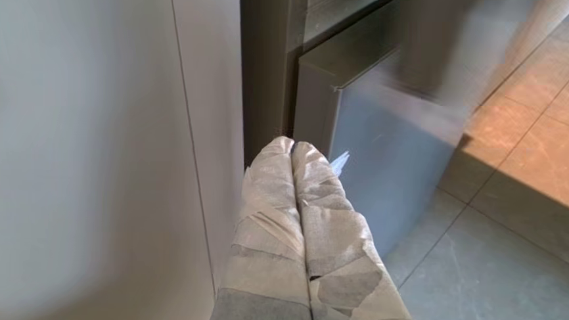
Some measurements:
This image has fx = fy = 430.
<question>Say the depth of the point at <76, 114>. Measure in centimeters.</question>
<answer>approx. 28.4 centimeters</answer>
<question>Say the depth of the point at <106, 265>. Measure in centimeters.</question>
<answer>approx. 39.2 centimeters</answer>
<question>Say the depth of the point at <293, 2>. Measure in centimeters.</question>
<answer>approx. 37.7 centimeters</answer>
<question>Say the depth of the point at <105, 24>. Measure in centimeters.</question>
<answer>approx. 26.7 centimeters</answer>
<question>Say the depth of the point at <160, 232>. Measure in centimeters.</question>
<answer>approx. 43.6 centimeters</answer>
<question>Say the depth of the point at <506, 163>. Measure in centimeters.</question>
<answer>approx. 147.5 centimeters</answer>
